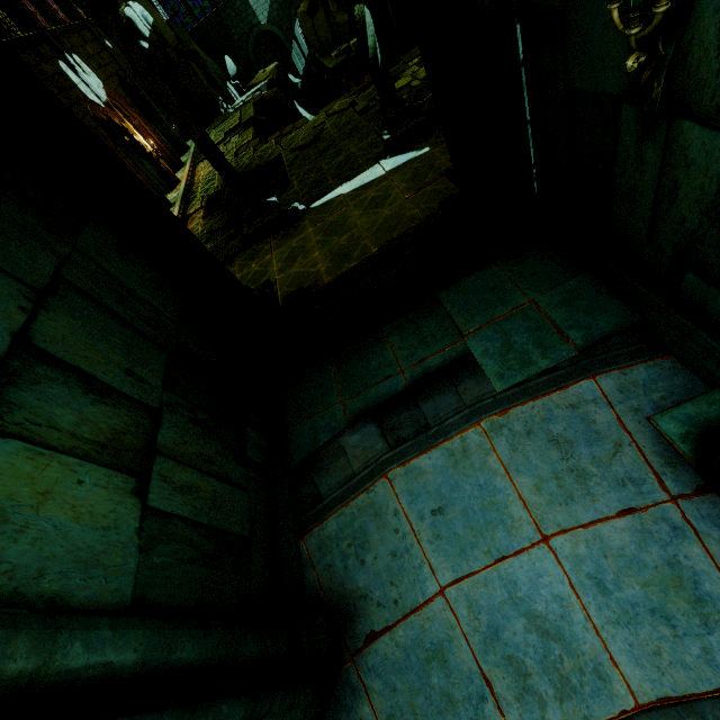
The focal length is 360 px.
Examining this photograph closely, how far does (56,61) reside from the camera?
48.8 feet

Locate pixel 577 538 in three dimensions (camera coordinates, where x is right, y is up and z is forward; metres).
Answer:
(1.57, -1.29, 2.60)

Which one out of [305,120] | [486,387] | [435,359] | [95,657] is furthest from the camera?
[305,120]

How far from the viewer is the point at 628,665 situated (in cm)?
216

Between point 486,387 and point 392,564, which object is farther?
point 486,387

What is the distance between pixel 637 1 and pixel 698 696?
3721mm

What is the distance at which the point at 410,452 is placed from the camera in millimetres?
3549

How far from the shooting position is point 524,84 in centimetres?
380

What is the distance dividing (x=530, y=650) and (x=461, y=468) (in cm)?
130

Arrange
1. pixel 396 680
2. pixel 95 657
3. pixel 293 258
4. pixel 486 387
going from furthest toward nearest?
pixel 293 258 → pixel 486 387 → pixel 396 680 → pixel 95 657

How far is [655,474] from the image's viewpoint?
260cm

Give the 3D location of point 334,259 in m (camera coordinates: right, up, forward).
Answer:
(-0.53, 2.10, 7.52)

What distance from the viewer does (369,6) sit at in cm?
2189

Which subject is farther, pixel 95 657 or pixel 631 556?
pixel 631 556

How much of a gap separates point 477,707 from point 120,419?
3.13m

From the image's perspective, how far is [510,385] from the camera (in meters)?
3.45

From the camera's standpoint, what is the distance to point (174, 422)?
309 cm

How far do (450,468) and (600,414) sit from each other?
1.31 m

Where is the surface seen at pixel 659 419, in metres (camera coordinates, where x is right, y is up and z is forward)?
(2.27, -0.45, 2.73)

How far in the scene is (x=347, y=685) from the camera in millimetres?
2742

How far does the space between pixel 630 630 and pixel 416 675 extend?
1.44 meters

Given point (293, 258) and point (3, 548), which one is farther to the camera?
point (293, 258)

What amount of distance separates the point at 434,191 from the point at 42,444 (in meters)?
7.28
